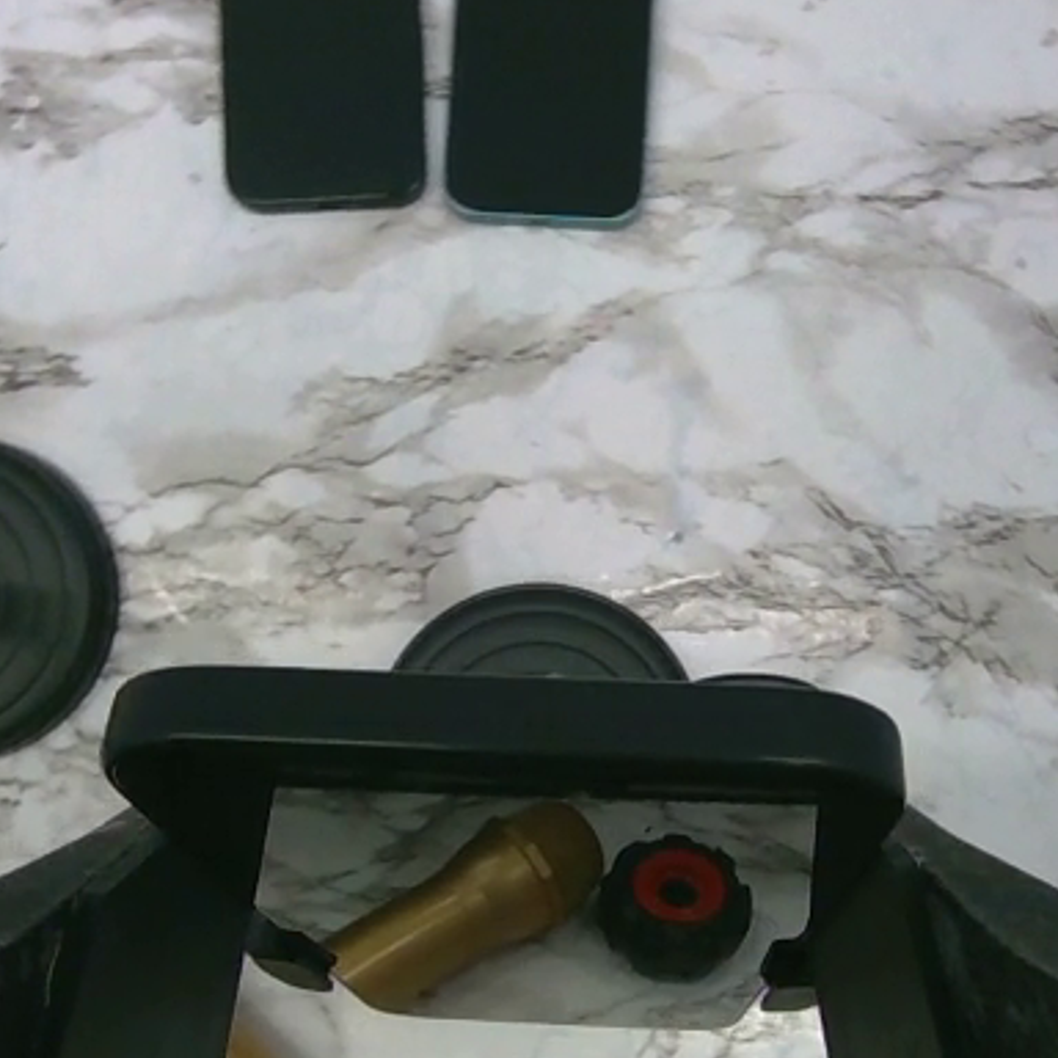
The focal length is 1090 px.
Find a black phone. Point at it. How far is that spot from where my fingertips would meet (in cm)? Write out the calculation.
Where the fingertips would meet: at (530, 772), depth ≈ 14.9 cm
Black phone: at (326, 86), depth ≈ 37.6 cm
Ahead = object depth - fingertip depth = 37.6 - 14.9 = 22.7 cm
Right of the fingertips ≈ -8.1 cm
Down from the fingertips ≈ -20.9 cm
Total distance = sqrt(ahead^2 + right^2 + down^2) = sqrt(22.7^2 + (-8.1)^2 + (-20.9)^2) = 31.9 cm
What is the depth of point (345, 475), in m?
0.38
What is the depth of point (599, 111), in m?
0.38
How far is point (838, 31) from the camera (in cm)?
38.7
